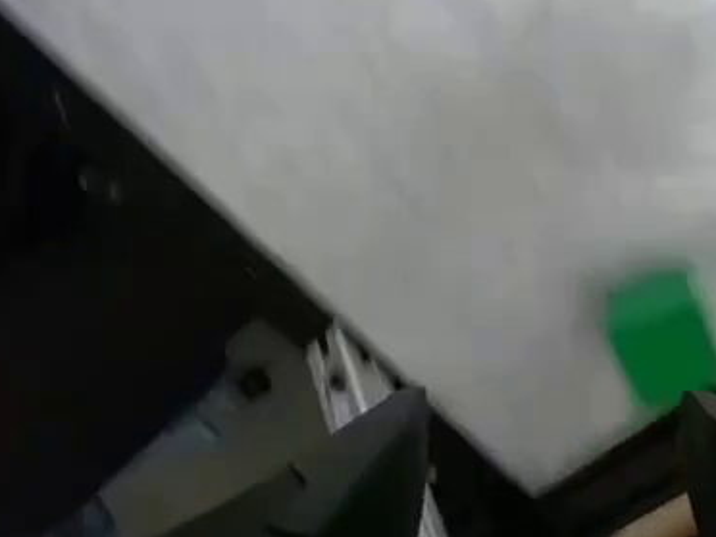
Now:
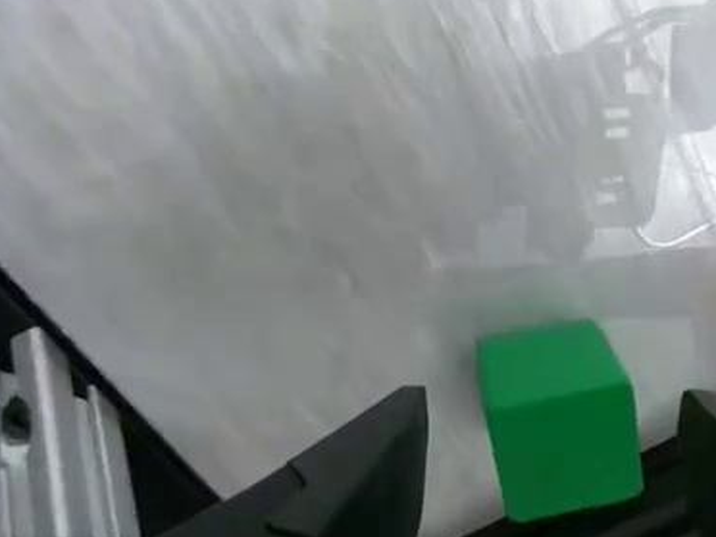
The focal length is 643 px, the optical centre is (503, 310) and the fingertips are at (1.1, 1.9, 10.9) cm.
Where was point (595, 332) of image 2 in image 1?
[683, 283]
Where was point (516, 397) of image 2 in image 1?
[634, 342]
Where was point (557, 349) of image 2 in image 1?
[656, 301]
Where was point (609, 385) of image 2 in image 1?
[691, 332]
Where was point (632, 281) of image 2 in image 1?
out of view
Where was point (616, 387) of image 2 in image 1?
[696, 333]
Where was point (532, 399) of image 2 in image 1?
[644, 343]
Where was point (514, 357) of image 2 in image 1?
[630, 307]
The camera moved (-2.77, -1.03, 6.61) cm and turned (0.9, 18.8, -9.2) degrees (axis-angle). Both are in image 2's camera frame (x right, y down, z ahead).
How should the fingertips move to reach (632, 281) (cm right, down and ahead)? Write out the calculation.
Match in image 1: out of view, so can't triangulate
Depth: about 15.8 cm
Right of the camera = (x - centre x) * depth / focal length = (632 - 503) * 15.8 / 643 = 3.2 cm
Down from the camera = (y - centre y) * depth / focal length = (281 - 310) * 15.8 / 643 = -0.7 cm
From the fingertips = (right, down, depth) - fingertips = (3.2, -0.7, 15.8) - (1.1, 1.9, 10.9) = (2.1, -2.6, 4.9) cm
Between the fingers? no
